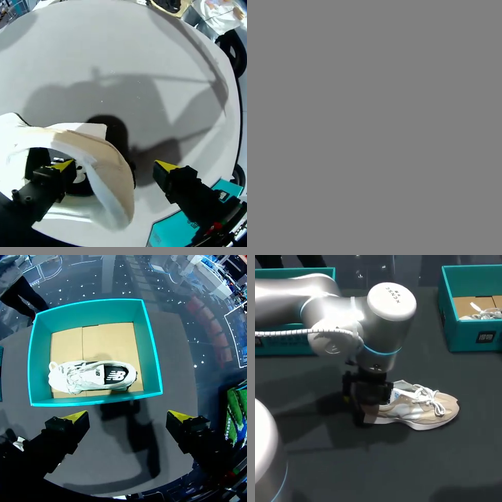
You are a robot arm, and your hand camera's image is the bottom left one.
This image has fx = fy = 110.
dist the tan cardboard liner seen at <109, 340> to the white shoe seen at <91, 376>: 18 centimetres
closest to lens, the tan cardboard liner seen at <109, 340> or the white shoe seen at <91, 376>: the white shoe
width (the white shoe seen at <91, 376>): 8 centimetres
